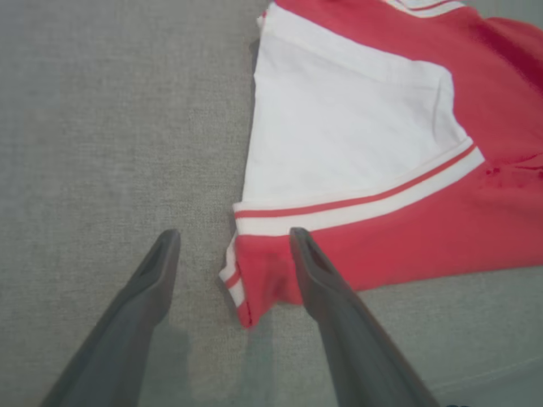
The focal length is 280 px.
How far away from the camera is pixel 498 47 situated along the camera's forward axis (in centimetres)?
22.8

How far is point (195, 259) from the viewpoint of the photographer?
0.418 ft

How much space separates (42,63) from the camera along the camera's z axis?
132 mm

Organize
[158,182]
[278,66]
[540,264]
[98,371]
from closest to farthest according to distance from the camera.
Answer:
[98,371] → [158,182] → [278,66] → [540,264]

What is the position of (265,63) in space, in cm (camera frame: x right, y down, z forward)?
(-0.4, -8.1, 16.3)

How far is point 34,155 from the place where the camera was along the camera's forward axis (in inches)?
4.58

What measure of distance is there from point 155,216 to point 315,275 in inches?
3.27

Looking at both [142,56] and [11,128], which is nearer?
[11,128]

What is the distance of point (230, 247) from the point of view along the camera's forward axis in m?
0.131

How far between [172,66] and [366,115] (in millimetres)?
115

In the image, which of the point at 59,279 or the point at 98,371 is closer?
the point at 98,371

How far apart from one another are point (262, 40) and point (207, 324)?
0.158 meters

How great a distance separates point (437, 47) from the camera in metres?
0.212

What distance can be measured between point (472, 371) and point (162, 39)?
0.864 feet

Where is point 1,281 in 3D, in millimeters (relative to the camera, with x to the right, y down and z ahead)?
(-112, 32, 99)

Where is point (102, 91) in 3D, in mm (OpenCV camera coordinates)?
(-88, -59, 137)

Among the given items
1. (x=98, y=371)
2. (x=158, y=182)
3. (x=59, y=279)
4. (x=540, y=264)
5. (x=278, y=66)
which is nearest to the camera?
(x=98, y=371)

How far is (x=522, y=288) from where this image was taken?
7.59 inches

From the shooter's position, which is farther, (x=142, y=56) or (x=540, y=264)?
(x=540, y=264)

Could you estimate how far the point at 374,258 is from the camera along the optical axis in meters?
0.151

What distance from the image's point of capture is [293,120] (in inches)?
6.15

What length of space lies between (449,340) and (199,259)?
14.9 cm

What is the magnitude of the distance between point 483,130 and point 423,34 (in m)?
0.083
